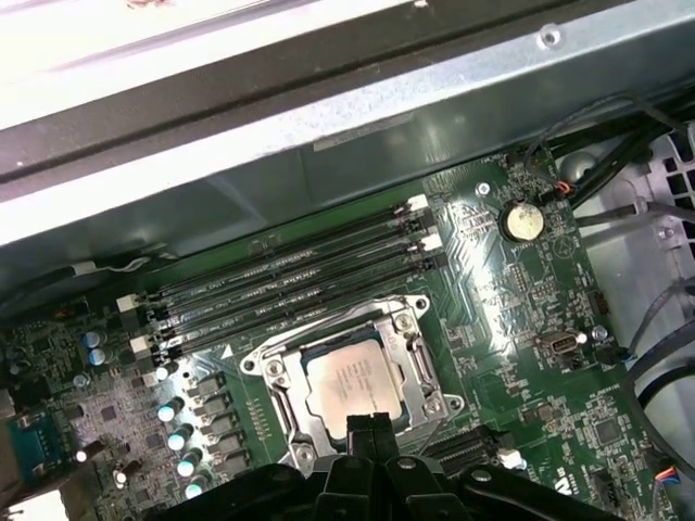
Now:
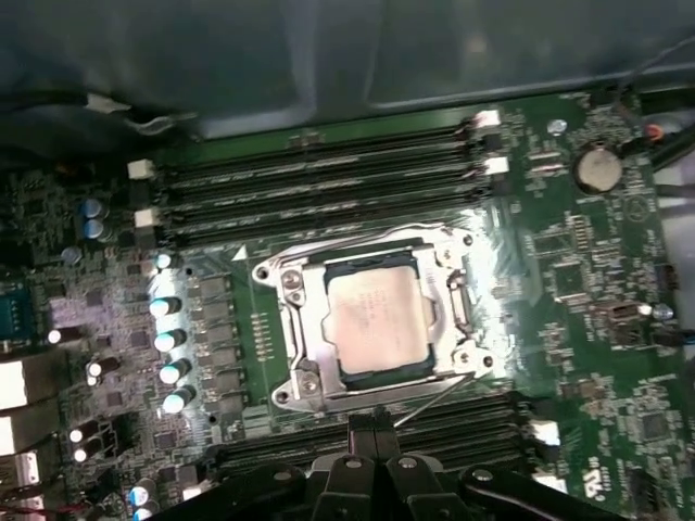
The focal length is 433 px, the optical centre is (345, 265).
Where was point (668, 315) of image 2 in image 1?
[604, 336]
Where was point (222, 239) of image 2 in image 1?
[209, 342]
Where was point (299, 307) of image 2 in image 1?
[285, 389]
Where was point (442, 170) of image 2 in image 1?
[387, 247]
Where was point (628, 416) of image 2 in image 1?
[584, 427]
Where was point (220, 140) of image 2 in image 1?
[192, 256]
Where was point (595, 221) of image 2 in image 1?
[529, 265]
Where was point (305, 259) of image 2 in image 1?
[283, 348]
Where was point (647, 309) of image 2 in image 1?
[584, 338]
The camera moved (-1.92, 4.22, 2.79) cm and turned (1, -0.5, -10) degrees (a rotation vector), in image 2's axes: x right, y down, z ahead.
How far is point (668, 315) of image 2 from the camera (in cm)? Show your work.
Match in image 1: (604, 336)
Lens distortion: small
Without the rotation = (604, 336) rotated by (-1, 0.5, 10) degrees = (593, 389)
Shift in x = 593 - 668 = -75 px
Pixels from centre = 593 - 345 = 248 px
Depth = (focal length * move right - pixels from centre * move ahead) / shift = (433 * (-1.92) - 248 * 2.79) / (-75) = (-831.36 - 691.92) / (-75) = -1523.28 / (-75) = 20.3 cm
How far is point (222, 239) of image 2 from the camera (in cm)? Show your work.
Match in image 1: (209, 342)
Lens distortion: small
Without the rotation = (209, 342) rotated by (-1, 0.5, 10) degrees = (201, 325)
Shift in y = 325 - 239 = 86 px
Pixels from centre = 325 - 265 = 60 px
Depth = (focal length * move down - pixels from centre * move ahead) / shift = (433 * 4.22 - 60 * 2.79) / 86 = (1827.26 - 167.4) / 86 = 1659.86 / 86 = 19.3 cm
